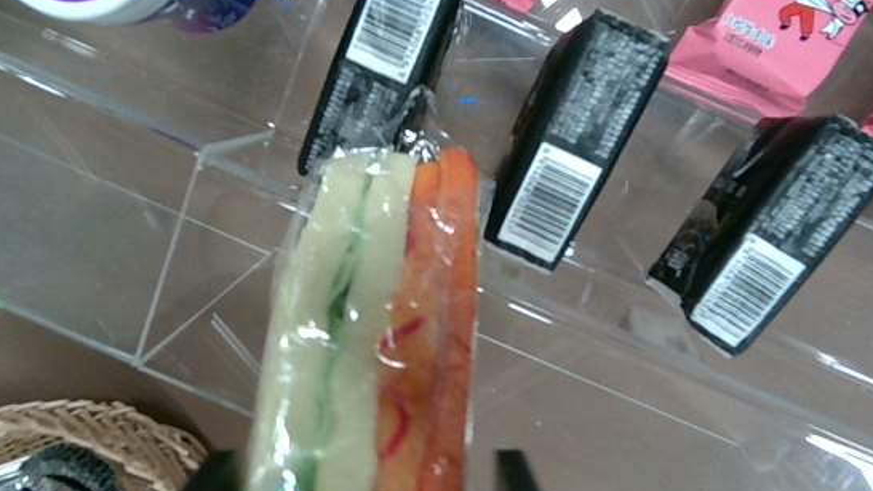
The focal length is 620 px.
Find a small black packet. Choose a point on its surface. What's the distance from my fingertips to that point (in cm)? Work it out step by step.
Where the fingertips would meet: at (371, 470), depth ~ 15.5 cm
Small black packet: at (792, 189), depth ~ 17.9 cm
Ahead = object depth - fingertip depth = 17.9 - 15.5 = 2.4 cm
Right of the fingertips ~ 12.2 cm
Down from the fingertips ~ -7.4 cm
Total distance = sqrt(ahead**2 + right**2 + down**2) = sqrt(2.4**2 + 12.2**2 + (-7.4)**2) = 14.5 cm
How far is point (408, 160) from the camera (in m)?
0.165
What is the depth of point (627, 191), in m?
0.320
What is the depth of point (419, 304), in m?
0.142
